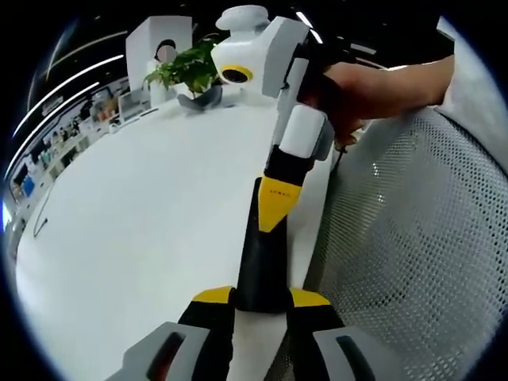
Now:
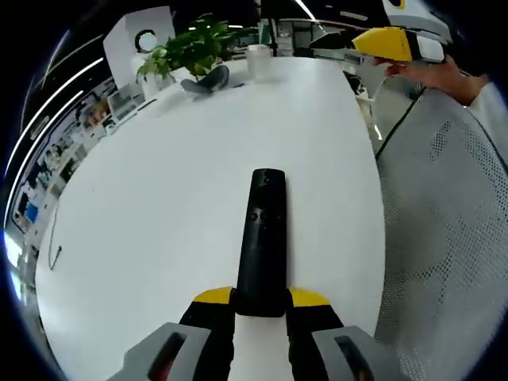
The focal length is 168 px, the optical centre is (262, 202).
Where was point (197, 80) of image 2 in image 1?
[193, 97]
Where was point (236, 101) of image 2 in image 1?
[219, 120]
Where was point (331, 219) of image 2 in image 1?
hidden
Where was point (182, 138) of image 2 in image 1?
[164, 146]
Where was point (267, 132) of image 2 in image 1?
[232, 147]
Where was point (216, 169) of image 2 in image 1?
[178, 173]
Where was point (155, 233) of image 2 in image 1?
[119, 216]
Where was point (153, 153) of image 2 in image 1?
[139, 155]
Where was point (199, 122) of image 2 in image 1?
[182, 135]
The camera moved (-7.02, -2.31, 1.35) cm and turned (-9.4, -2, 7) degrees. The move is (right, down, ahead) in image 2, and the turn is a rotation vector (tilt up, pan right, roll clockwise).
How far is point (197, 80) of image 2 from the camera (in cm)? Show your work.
Same point in image 1: (193, 97)
Lens distortion: too large to triangulate
Estimated depth ≈ 45.8 cm
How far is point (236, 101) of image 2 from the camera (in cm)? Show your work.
Same point in image 1: (219, 120)
Lens distortion: too large to triangulate
Estimated depth ≈ 36.8 cm
